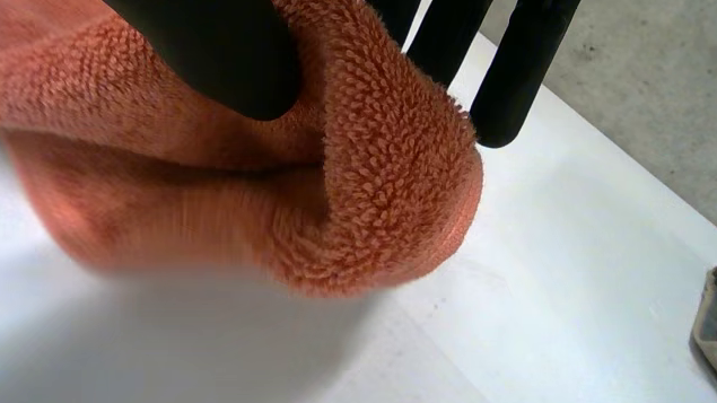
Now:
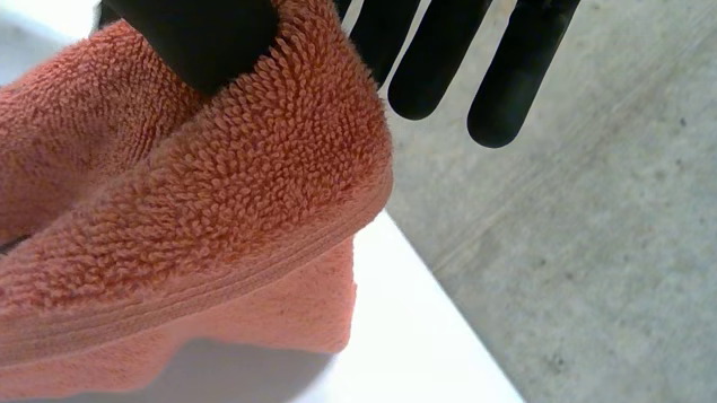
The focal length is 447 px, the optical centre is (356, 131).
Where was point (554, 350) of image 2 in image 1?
[584, 40]
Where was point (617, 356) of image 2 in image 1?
[650, 24]
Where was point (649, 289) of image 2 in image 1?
out of view
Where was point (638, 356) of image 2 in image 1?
[673, 16]
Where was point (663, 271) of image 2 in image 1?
out of view
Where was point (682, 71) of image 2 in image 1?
out of view
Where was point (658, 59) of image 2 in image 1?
out of view
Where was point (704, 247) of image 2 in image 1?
out of view
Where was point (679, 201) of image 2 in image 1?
out of view
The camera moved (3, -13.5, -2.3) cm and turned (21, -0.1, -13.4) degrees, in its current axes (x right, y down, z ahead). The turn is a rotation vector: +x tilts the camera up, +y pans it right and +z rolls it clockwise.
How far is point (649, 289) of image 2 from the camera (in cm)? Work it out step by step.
Same point in image 1: out of view, so can't triangulate
Depth ~ 57.4 cm
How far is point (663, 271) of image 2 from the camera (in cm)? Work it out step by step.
Same point in image 1: out of view, so can't triangulate
Depth ~ 57.1 cm
